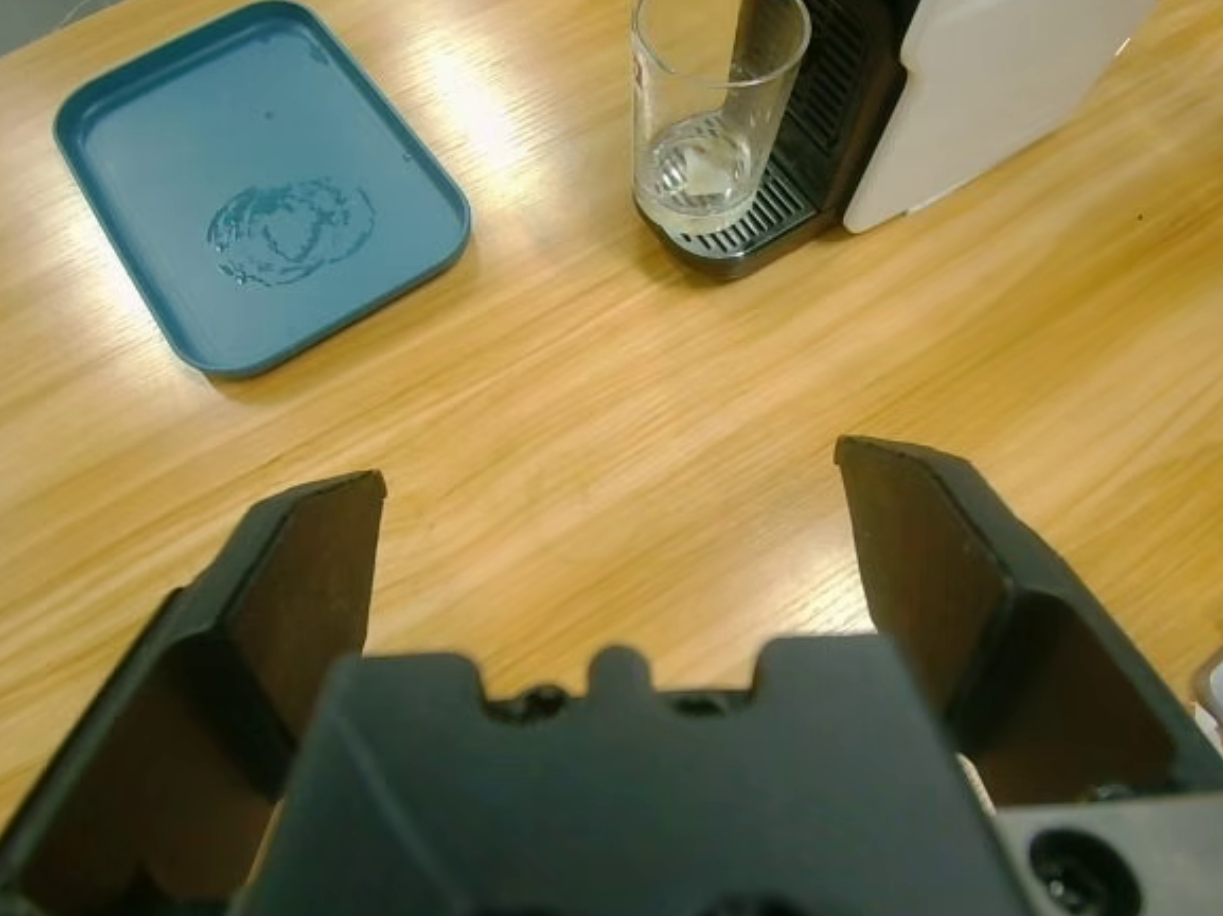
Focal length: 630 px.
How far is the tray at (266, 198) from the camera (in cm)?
35.3
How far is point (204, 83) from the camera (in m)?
0.379
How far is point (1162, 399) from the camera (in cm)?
32.7
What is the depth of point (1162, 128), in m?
0.383
